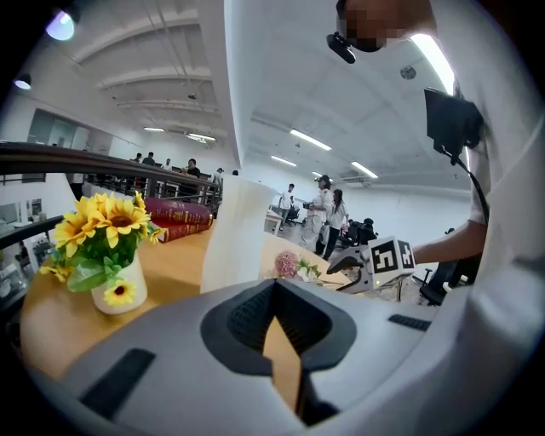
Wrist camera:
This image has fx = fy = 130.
From the camera's viewpoint, is the vase located at [234, 230] closer in than the surface at [238, 111]? Write 1 for yes and 0 for no. 1
Guess how far the surface at [266, 117] is from the lens. Roughly 3.43m.
Work out how much farther the surface at [275, 153] lies from the camera than the surface at [370, 194] does. Roughly 0.90m.
Compute the norm of the vector from the surface at [289, 128] to the vase located at [234, 230]. Roughly 4.49m.
Say which is nearer to the lens: the surface at [174, 274] or the surface at [289, 128]. The surface at [174, 274].
Depth to the surface at [248, 194], please. Roughly 0.14m.
how far apart the surface at [238, 111] and the surface at [248, 194] Roughly 2.66m.
